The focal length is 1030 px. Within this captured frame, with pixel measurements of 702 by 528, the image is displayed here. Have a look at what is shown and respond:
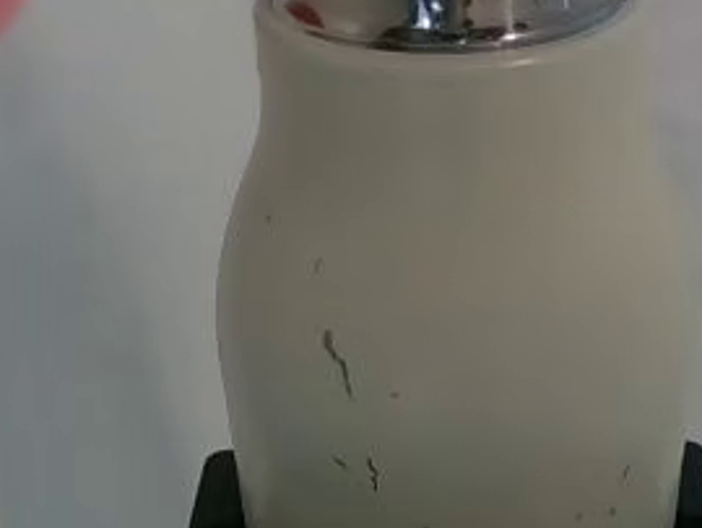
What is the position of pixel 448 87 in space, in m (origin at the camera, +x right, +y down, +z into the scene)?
(0.010, -0.019, 0.106)

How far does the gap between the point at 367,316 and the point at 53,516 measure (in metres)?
0.205

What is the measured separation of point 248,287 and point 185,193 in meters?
0.277

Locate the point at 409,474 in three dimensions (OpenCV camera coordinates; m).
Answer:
(0.007, 0.025, 0.128)

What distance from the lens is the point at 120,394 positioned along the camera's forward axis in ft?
1.109

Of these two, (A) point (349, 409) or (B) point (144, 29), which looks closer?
(A) point (349, 409)

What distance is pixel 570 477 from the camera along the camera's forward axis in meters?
0.129

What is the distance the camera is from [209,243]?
16.45 inches

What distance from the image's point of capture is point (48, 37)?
31.5 centimetres

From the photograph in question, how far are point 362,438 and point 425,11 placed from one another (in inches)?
2.08

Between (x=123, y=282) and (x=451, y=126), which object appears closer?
(x=451, y=126)

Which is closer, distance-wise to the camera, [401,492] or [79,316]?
[401,492]

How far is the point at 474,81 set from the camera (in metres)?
0.105

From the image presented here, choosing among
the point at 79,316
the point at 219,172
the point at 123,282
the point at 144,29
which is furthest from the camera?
the point at 219,172

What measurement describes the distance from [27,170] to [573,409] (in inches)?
8.50

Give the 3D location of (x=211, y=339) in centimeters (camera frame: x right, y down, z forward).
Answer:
(-5.4, 2.9, 41.1)

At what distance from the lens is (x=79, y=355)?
1.041ft

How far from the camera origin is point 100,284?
0.333 metres

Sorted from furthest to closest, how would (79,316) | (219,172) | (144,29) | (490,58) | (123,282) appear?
(219,172)
(144,29)
(123,282)
(79,316)
(490,58)

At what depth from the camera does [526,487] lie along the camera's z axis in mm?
128

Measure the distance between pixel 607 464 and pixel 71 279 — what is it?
0.220 m

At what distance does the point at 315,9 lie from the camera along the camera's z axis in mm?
111

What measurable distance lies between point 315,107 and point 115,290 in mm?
241
